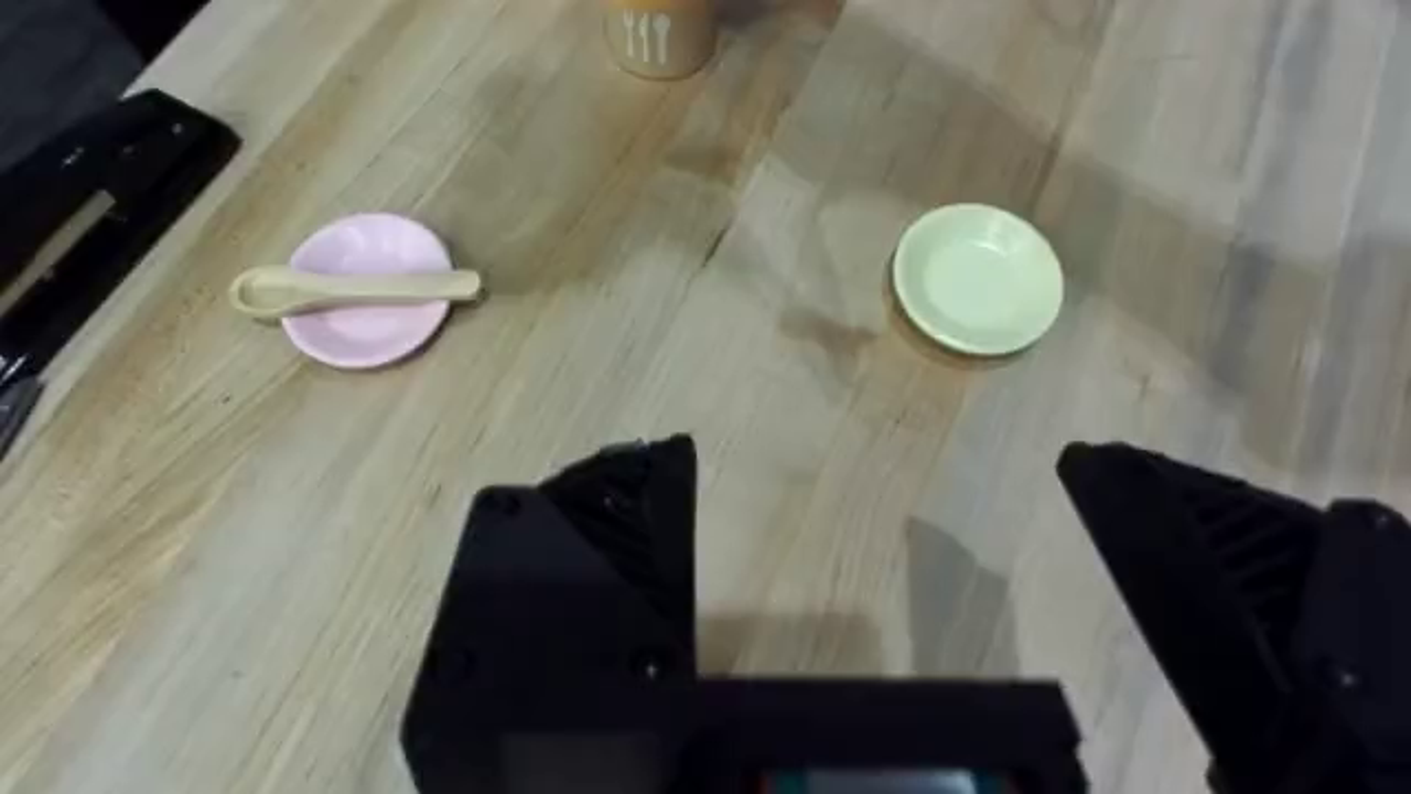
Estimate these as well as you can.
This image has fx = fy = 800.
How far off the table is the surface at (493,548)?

221 millimetres.

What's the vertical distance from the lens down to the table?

341 millimetres.

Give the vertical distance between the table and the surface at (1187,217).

0 millimetres.

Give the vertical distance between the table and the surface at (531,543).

221 millimetres.

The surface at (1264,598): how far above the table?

241 millimetres.

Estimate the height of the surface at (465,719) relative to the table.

239 millimetres.

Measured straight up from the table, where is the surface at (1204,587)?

236 millimetres.

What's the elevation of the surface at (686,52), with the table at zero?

16 millimetres.

